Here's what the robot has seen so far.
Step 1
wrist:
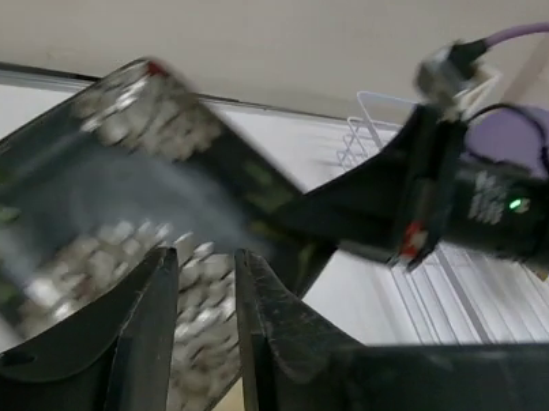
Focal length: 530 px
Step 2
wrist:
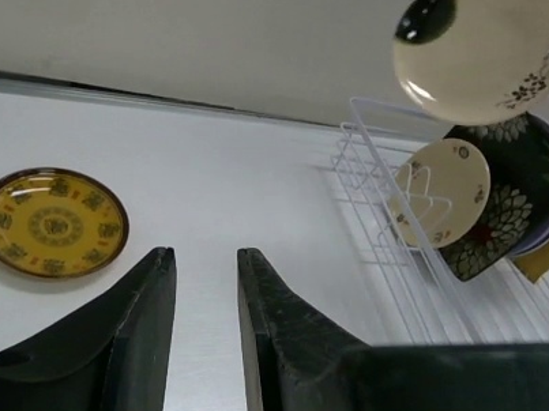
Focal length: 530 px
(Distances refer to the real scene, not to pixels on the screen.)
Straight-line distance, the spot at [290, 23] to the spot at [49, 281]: 496mm.
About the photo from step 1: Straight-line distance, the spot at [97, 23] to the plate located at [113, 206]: 459mm.
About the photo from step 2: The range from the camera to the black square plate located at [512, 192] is 652mm.
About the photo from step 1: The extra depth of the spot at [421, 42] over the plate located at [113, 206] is 567mm.
